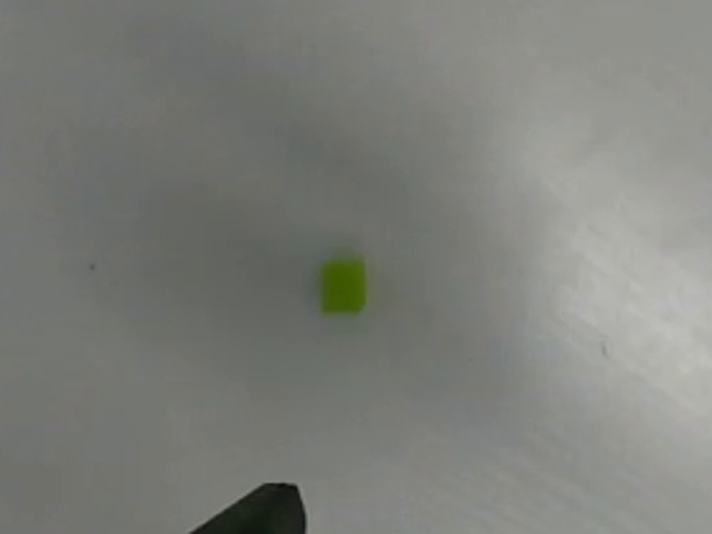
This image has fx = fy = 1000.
Query: Is the surface at [270, 382] in excess of 90 cm from the lens? Yes or no?
Result: no
Query: Is the surface at [395, 57] in excess of 16 cm from the lens? Yes or no?
Result: yes
Query: Is the surface at [588, 153] in excess of 14 cm from the lens? Yes or no?
Result: yes
Query: Is the surface at [588, 464] in excess of 20 cm from the lens? Yes or no?
Result: yes
